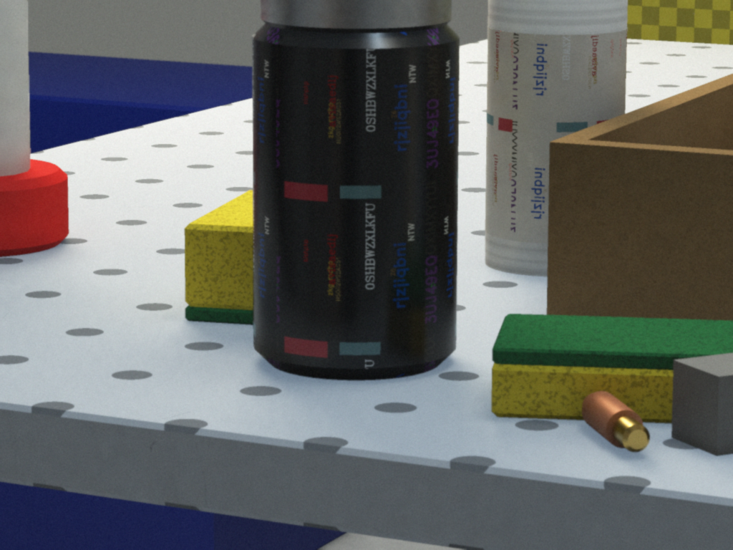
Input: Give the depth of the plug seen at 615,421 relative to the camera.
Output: 95.4cm
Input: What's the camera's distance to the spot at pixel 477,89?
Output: 186.1cm
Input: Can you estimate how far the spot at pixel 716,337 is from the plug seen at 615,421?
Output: 7.4cm
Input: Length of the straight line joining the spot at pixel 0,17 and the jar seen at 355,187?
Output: 31.0cm
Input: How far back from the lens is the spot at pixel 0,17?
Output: 128.1cm
